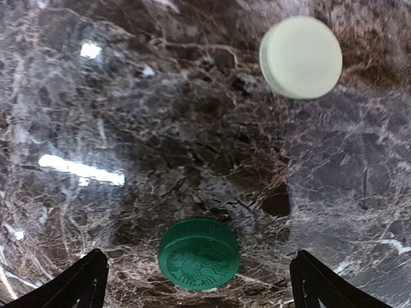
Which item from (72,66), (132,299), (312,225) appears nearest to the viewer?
(72,66)

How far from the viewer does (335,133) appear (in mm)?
84

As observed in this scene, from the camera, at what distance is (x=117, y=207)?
0.098 metres

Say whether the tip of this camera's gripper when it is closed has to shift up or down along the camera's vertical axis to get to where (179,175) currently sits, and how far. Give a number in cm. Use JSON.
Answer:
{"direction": "up", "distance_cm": 4.3}

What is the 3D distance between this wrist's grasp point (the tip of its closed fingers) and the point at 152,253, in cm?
2.8

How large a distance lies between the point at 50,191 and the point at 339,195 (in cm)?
14.9

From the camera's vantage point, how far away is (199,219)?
3.84 inches

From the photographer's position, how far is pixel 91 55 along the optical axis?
0.251ft

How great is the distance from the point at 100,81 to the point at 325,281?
0.117m

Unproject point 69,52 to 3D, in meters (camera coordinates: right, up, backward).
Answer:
(-0.056, 0.044, -0.076)

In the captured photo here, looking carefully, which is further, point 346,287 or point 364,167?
point 364,167

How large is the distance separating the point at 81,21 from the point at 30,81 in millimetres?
39

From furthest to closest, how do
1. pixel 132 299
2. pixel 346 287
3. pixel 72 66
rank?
pixel 132 299, pixel 72 66, pixel 346 287

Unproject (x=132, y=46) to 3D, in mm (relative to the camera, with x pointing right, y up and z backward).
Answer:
(-26, 42, -75)

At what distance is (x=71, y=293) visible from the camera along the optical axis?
0.198 feet

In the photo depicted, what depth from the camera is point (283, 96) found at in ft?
0.260

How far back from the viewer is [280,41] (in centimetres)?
6.7

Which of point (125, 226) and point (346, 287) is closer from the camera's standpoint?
point (346, 287)

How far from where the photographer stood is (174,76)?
0.259 feet

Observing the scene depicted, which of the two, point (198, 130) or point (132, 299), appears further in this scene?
point (132, 299)

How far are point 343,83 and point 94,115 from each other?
107 mm

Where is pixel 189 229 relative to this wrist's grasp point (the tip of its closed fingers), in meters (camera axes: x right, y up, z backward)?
(-0.005, 0.019, 0.000)

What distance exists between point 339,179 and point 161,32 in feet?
0.334

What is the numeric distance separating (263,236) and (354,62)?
92 millimetres

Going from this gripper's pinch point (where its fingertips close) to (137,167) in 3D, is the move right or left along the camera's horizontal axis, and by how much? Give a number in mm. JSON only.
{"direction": "left", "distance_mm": 27}

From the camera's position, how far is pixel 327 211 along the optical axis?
0.315 feet

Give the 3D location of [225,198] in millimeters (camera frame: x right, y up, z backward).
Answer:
(11, -19, -94)
